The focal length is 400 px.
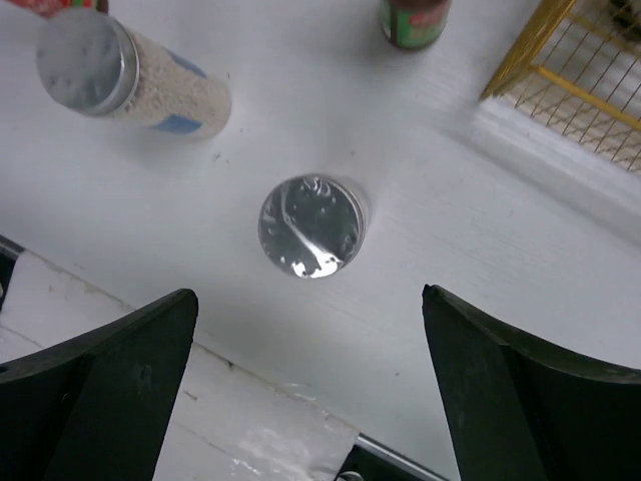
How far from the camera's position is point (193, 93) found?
29.3 centimetres

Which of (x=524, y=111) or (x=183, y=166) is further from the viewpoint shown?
(x=183, y=166)

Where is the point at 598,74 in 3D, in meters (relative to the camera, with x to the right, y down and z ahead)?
(0.218, -0.133, 0.309)

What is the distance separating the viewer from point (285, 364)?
0.393 m

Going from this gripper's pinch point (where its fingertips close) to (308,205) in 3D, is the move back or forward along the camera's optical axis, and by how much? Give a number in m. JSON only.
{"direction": "forward", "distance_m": 0.065}

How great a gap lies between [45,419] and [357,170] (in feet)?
1.017

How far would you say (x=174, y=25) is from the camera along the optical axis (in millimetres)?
358

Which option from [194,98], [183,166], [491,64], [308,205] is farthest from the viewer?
[183,166]

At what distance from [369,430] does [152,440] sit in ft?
1.053

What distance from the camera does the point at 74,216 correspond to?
0.406 meters

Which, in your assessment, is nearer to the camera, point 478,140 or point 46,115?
point 478,140

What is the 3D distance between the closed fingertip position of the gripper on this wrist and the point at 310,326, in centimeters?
24.2

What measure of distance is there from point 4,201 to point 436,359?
0.479 meters

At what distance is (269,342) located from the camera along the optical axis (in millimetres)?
393

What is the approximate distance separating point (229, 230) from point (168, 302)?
0.260 m

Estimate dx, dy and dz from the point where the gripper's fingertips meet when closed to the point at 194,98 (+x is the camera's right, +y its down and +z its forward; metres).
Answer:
(-0.091, -0.128, 0.147)

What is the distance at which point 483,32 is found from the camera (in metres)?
0.320

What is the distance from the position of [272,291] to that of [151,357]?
273mm

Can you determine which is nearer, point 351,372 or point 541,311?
point 541,311

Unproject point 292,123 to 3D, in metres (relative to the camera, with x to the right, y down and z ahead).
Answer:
(-0.027, -0.107, 0.356)

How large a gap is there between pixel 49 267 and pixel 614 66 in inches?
21.94

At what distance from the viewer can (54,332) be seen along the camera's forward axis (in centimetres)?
42.8

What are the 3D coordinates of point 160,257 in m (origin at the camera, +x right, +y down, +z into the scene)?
(-0.163, 0.014, 0.397)

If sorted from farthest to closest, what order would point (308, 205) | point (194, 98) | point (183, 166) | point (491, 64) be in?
point (183, 166), point (491, 64), point (194, 98), point (308, 205)

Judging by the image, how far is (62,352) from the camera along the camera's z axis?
0.087 metres

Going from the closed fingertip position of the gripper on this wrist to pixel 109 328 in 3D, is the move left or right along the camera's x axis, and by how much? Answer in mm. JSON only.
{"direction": "left", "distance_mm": 50}

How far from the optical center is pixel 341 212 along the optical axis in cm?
21.3
